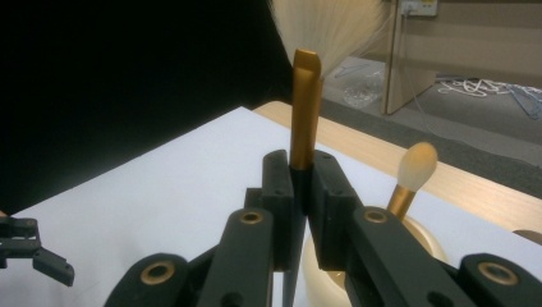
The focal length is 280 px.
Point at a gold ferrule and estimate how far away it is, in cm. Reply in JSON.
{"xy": [307, 65], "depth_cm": 8.1}
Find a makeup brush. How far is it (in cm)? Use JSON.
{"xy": [418, 161], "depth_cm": 19.6}
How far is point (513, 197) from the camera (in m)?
0.363
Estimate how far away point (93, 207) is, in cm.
42.9
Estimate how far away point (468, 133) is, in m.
1.567
